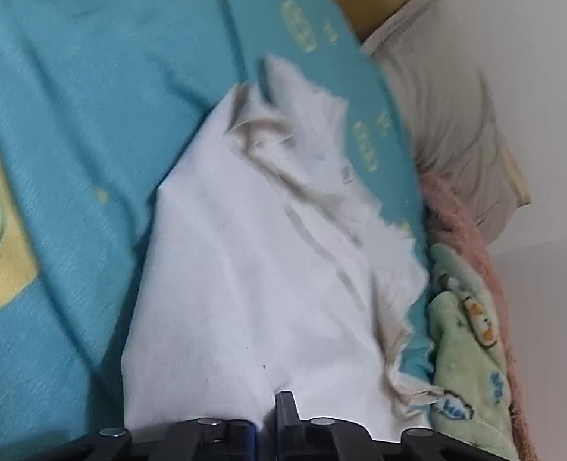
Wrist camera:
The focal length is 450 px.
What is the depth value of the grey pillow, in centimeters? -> roughly 95 cm
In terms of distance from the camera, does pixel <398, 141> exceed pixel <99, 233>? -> yes
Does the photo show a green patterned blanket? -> yes
